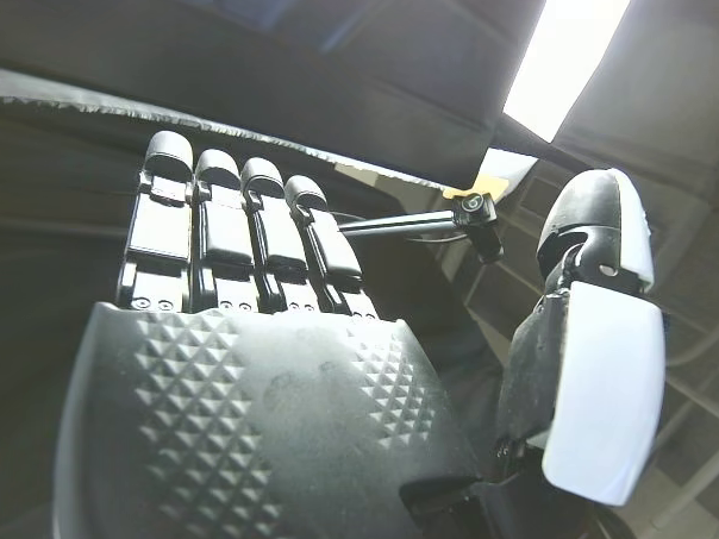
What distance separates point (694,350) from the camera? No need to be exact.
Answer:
Approximately 6 feet
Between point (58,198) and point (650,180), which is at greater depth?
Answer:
Point (650,180)
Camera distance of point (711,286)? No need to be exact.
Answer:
Approximately 5 feet
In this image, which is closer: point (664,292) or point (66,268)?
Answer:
Point (66,268)
